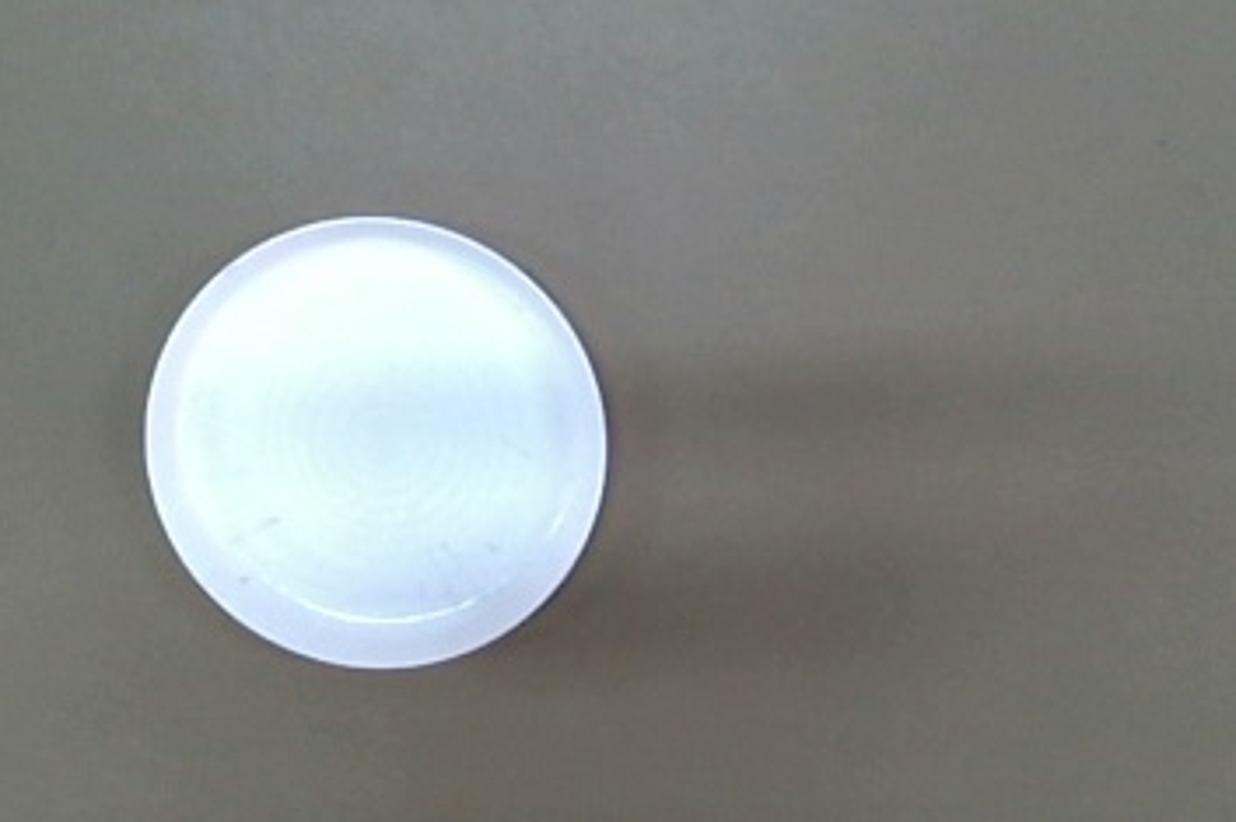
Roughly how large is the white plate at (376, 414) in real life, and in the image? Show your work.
True size ≈ 18.2 cm
Edge pixels: (148, 442), (603, 442)
Size in pixels = 603 - 148 = 455 px
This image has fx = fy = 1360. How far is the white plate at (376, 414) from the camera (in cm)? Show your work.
Distance = focal length × true size / size in pixels = 1360 × 18.2 / 455 = 54.4 cm
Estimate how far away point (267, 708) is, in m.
0.575
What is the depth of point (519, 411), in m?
0.546
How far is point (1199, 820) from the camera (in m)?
0.575
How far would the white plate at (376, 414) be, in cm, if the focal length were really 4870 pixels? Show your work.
Distance = focal length × true size / size in pixels = 4870 × 18.2 / 455 = 194.8 cm
